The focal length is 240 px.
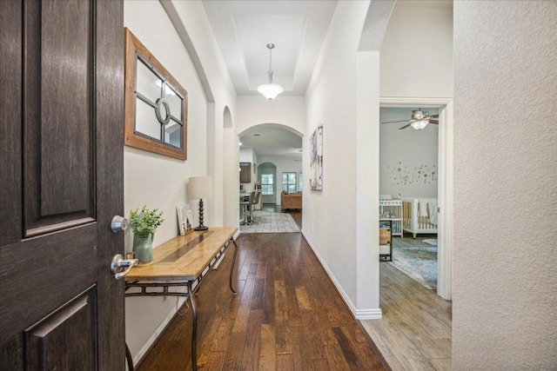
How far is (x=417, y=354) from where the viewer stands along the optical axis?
1.69m

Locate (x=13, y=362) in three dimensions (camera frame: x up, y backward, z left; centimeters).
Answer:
(-36, -49, 54)

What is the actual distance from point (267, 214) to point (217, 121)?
21.0 feet

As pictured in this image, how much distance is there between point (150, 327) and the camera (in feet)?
5.80

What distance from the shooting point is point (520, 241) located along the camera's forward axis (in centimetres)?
69

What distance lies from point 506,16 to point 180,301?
2.84 meters

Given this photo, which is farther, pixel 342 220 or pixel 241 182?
pixel 241 182

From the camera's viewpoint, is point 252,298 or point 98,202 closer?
point 98,202

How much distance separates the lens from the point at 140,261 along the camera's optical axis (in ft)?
4.62

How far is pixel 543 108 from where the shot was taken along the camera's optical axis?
632 mm

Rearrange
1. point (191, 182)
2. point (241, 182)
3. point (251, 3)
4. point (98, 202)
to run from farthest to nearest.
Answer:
point (241, 182), point (251, 3), point (191, 182), point (98, 202)

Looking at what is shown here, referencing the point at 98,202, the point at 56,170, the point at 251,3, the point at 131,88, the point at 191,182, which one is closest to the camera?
the point at 56,170

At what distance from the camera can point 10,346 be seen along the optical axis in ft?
1.57

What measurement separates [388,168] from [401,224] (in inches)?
56.4

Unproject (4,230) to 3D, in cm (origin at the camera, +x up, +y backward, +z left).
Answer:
(-9, -47, 53)

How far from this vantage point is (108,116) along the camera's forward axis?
774 millimetres

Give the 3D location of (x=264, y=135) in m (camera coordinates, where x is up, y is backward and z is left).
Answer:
(1.81, -8.81, 0.52)

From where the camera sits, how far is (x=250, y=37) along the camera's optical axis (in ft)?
12.0

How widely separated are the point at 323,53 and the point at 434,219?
4.14 m

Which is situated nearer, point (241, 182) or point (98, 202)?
point (98, 202)

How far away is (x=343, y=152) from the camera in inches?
100

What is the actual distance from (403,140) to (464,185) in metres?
5.72

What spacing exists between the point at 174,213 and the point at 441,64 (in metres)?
3.17
